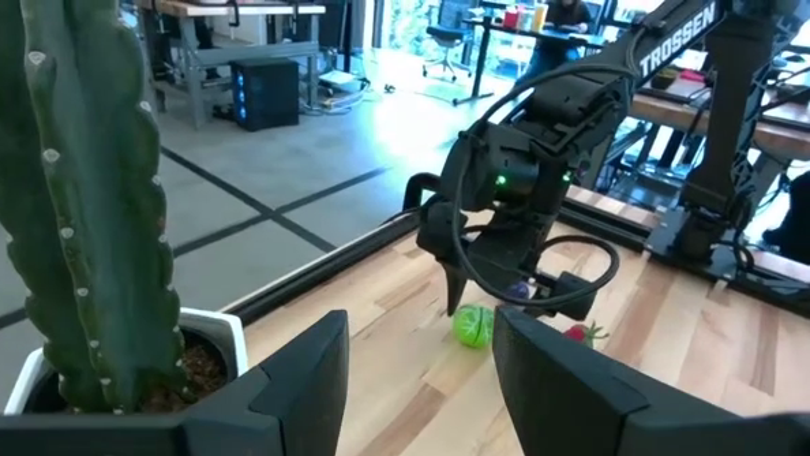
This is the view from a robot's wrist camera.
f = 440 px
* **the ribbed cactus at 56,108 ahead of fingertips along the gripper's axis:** 6.9 cm
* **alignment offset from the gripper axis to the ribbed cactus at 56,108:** 12.7 cm left; 5.0 cm up
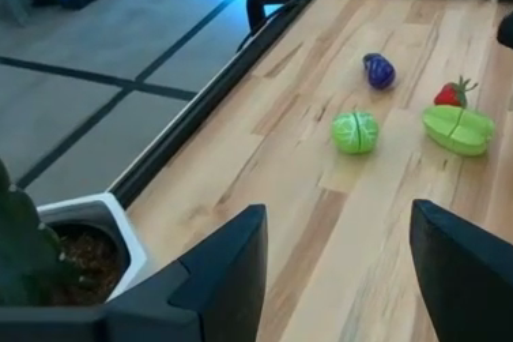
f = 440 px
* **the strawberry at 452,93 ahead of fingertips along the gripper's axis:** 40.7 cm
